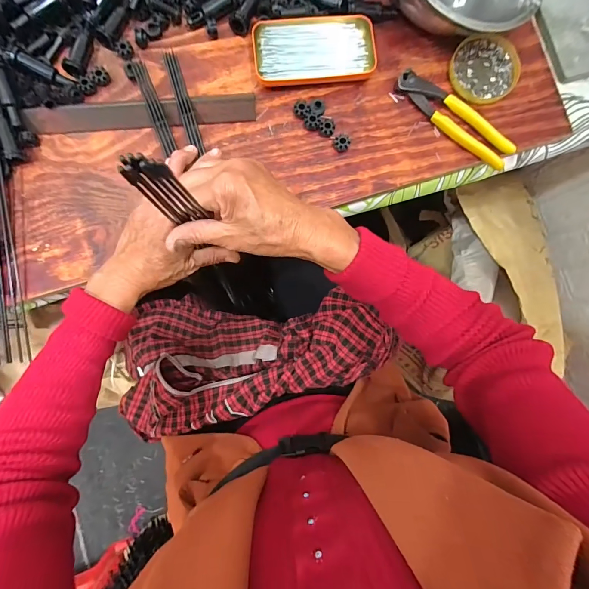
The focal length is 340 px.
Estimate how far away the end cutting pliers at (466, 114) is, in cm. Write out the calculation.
Edge pixels: (397, 78), (504, 163)
Actual size across the line of sight ≈ 16.9 cm
Apparent size = √((504 − 397)² + (163 − 78)²) = 137 px
Distance from the camera = focal length × actual size ÷ apparent size = 340 × 16.9 ÷ 137 = 41.9 cm
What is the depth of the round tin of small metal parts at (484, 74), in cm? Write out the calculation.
Edge pixels: (448, 69), (521, 69)
Actual size across the line of sight ≈ 9.2 cm
Apparent size = 521 − 448 = 73 px
Distance from the camera = focal length × actual size ÷ apparent size = 340 × 9.2 ÷ 73 = 42.8 cm
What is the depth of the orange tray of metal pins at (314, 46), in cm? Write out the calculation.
Edge pixels: (253, 55), (375, 46)
Actual size across the line of sight ≈ 14.9 cm
Apparent size = √((375 − 253)² + (55 − 46)²) = 122 px
Distance from the camera = focal length × actual size ÷ apparent size = 340 × 14.9 ÷ 122 = 41.5 cm
